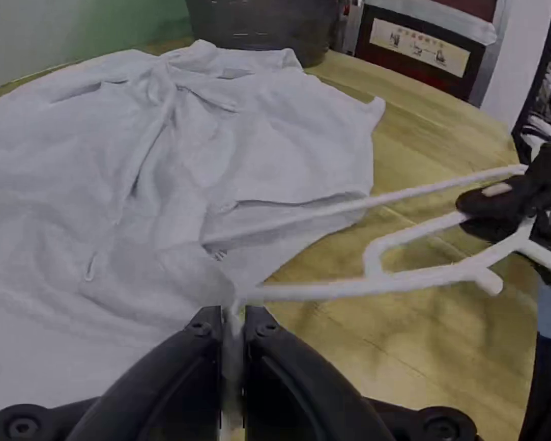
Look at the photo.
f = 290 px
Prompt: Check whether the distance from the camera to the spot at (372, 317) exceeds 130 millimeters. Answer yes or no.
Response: Yes

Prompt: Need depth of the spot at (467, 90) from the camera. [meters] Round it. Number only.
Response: 1.00

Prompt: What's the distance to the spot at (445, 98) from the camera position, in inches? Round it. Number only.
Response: 21

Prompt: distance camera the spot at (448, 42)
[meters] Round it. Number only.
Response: 0.93

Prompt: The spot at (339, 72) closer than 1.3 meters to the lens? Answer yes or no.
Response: Yes

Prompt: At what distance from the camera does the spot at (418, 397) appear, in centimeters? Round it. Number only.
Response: 13

